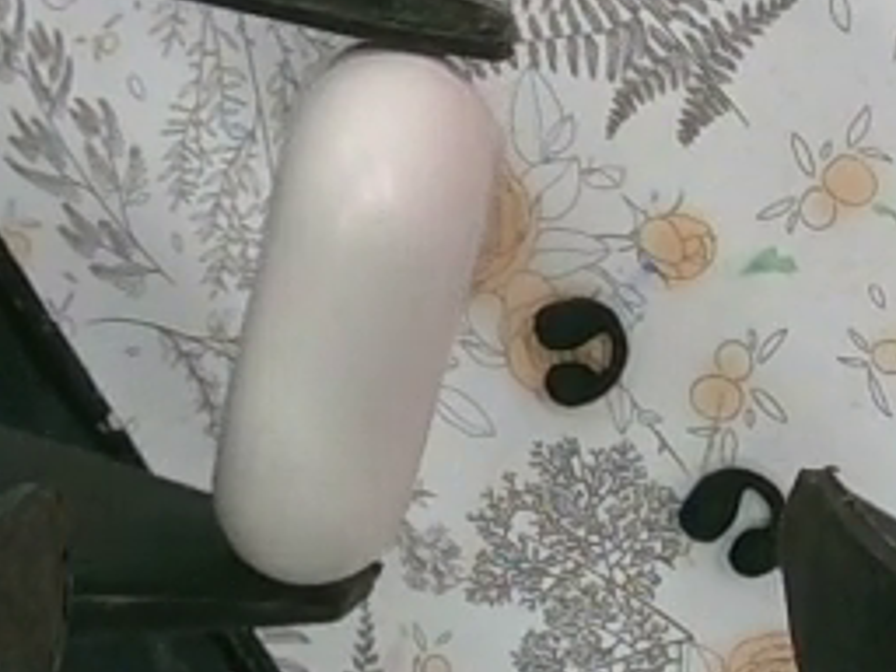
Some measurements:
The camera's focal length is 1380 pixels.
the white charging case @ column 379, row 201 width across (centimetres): 2.3
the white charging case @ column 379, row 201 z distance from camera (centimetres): 14.6
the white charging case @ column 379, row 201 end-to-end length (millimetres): 64
